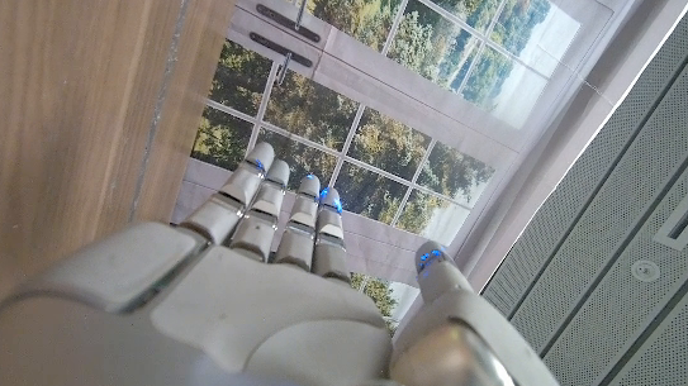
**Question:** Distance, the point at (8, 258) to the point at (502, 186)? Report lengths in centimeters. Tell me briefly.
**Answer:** Best guess: 86.1 cm.

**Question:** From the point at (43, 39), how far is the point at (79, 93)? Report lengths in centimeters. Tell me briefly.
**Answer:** Best guess: 4.3 cm.

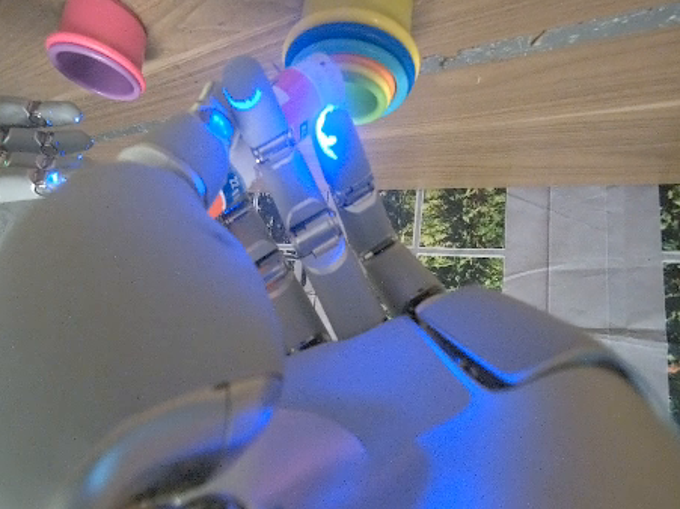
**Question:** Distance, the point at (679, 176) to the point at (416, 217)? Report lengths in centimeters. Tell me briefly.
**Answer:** Best guess: 27.2 cm.

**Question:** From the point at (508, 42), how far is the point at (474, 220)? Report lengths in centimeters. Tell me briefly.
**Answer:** Best guess: 27.1 cm.

